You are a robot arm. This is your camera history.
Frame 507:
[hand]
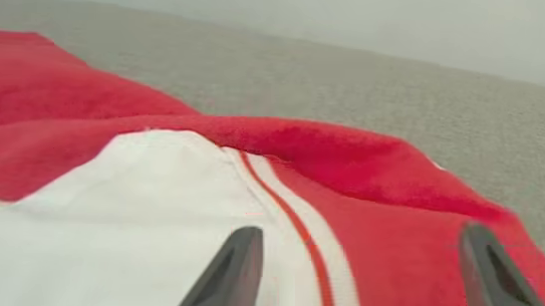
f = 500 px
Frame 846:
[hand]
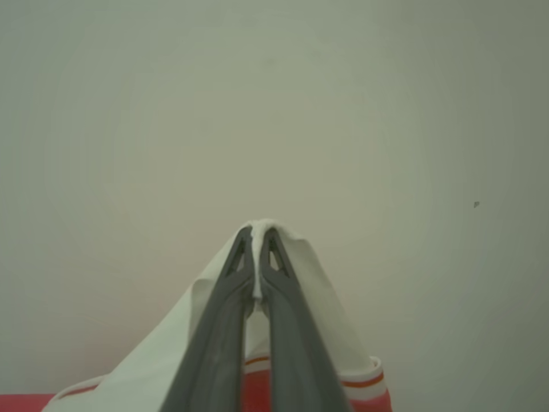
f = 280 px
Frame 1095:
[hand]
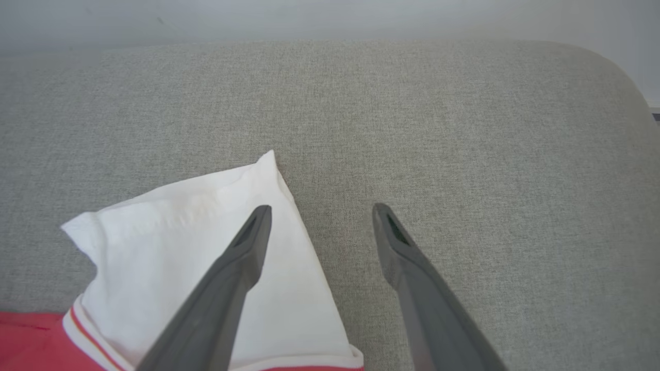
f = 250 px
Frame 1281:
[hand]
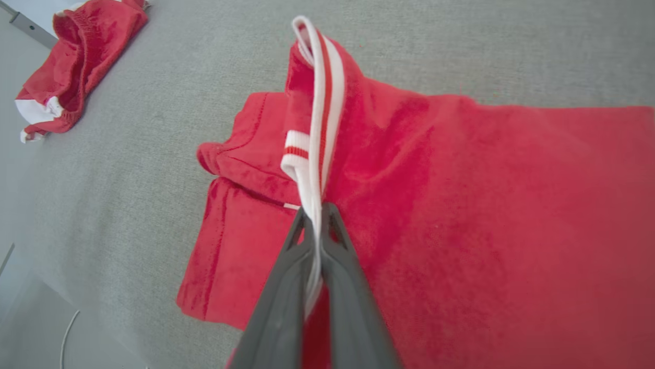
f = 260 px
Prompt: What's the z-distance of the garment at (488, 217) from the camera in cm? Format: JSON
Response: {"result_cm": 12.8}

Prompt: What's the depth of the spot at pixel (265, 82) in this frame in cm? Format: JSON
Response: {"result_cm": 21.8}

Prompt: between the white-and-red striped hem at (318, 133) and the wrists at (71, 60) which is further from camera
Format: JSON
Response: {"result": "wrists"}

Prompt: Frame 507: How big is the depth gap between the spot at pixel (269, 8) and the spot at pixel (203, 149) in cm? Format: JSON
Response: {"result_cm": 36.1}

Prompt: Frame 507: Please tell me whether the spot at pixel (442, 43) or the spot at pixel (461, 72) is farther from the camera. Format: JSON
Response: {"result": "spot at pixel (442, 43)"}

